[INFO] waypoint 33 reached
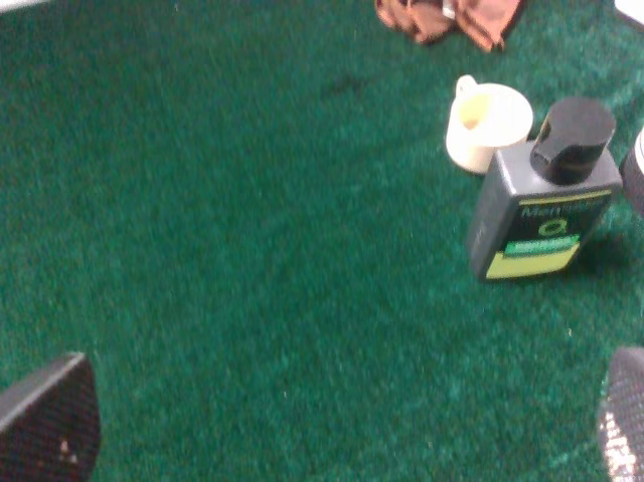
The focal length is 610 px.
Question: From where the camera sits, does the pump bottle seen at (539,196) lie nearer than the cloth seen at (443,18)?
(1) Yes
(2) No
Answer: 1

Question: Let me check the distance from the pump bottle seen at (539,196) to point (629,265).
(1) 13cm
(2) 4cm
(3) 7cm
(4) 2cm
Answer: 1

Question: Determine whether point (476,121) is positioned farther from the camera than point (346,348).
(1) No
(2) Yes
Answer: 2

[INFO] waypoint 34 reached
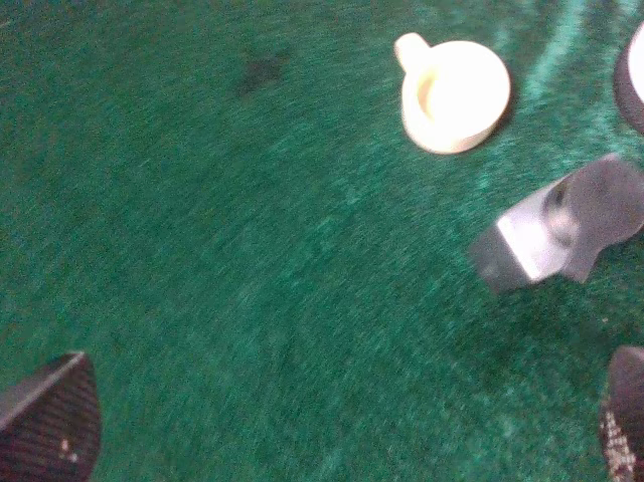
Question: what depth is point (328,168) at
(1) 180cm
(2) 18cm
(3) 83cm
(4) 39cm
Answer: 4

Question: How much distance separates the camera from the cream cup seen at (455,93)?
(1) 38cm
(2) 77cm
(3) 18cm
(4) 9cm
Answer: 1

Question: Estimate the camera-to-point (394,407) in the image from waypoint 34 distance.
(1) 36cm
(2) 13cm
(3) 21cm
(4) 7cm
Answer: 1

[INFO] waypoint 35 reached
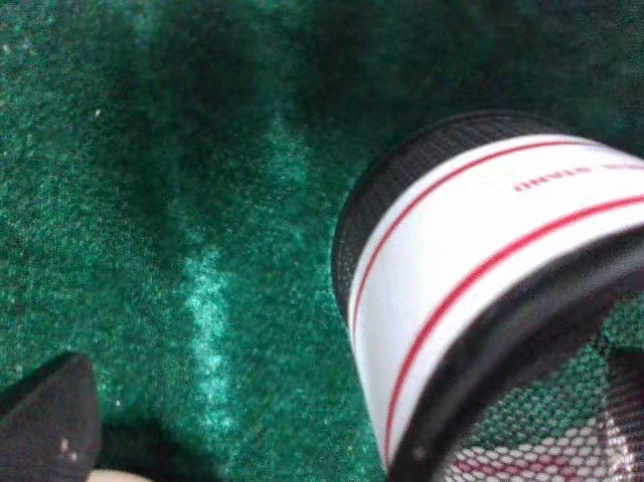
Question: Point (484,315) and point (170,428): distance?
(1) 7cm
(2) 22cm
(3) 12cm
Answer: 3

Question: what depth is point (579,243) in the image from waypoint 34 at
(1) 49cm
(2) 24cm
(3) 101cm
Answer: 2

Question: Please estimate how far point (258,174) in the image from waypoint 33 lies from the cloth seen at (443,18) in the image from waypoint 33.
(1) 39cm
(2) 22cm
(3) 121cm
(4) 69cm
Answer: 2

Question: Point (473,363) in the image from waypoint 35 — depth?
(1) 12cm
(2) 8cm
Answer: 2

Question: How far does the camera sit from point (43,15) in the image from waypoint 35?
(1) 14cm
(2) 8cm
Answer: 1

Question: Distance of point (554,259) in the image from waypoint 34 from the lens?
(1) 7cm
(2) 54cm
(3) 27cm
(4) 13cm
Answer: 3

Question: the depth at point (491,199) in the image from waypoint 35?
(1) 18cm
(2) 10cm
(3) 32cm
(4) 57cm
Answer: 2

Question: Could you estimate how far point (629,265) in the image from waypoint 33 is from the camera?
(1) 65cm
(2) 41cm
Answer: 2

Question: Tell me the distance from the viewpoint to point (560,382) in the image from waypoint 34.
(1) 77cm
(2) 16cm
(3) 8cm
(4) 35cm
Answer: 4

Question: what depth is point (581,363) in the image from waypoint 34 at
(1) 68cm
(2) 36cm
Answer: 2

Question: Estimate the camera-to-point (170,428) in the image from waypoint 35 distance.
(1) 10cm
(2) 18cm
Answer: 2

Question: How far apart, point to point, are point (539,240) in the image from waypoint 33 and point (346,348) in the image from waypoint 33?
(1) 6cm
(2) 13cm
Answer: 2

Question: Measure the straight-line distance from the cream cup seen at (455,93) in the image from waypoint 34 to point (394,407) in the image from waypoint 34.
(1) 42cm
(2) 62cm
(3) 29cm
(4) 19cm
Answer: 4

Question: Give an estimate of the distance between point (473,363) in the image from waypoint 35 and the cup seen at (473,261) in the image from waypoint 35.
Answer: 2cm

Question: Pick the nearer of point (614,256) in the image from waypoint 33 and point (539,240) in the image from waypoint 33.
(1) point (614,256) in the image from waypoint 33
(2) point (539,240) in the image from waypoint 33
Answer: 2

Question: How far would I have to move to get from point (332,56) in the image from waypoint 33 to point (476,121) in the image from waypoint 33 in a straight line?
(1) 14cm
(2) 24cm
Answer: 1

